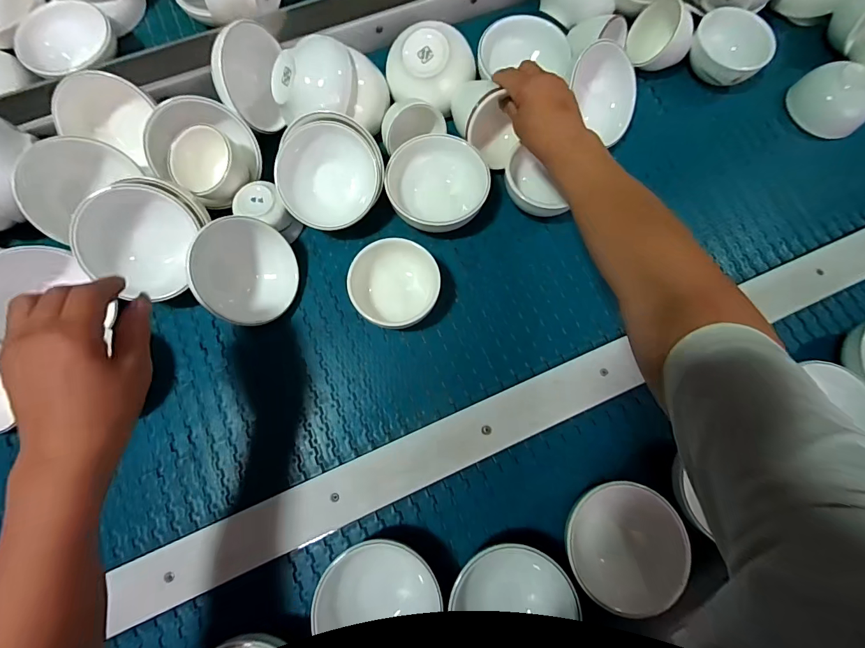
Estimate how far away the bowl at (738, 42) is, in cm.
54.5
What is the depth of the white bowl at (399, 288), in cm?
45.4
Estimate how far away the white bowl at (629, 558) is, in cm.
40.6
